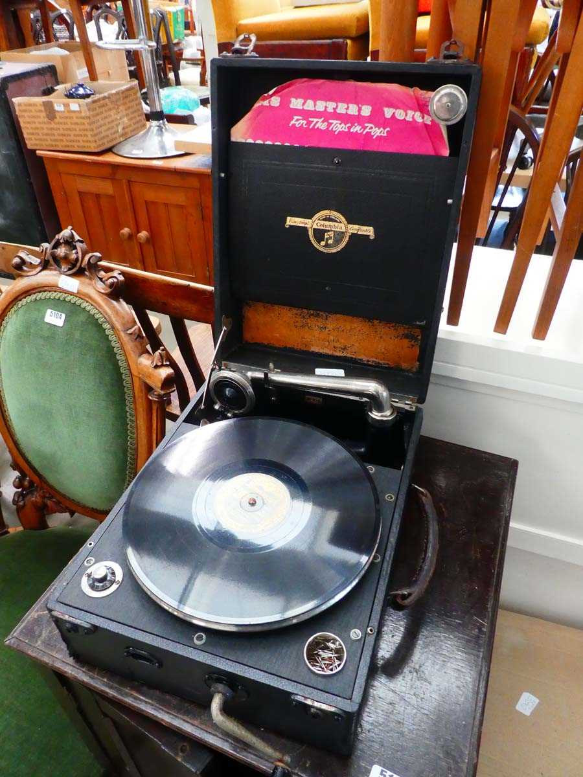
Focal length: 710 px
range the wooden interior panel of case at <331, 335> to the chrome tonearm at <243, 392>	5.6 inches
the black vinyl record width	10.2 inches
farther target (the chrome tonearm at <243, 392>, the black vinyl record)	the chrome tonearm
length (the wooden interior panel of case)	9.0 inches
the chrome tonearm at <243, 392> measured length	8.6 inches
